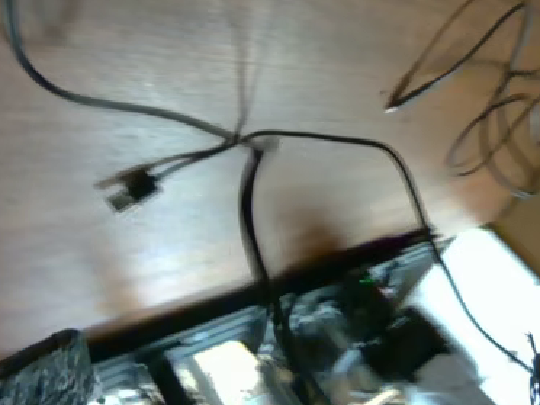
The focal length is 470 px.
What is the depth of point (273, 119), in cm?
31.5
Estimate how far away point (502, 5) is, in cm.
38.9
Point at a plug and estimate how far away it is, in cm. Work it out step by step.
Location: (138, 183)
Opposite edges: (108, 201), (154, 177)
Size in pixels = √((154 - 108)² + (201 - 177)²) = 52 px
Physical size ≈ 3.0 cm
Depth = focal length × physical size / size in pixels = 470 × 3.0 / 52 = 27.1 cm
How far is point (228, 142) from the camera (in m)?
0.304
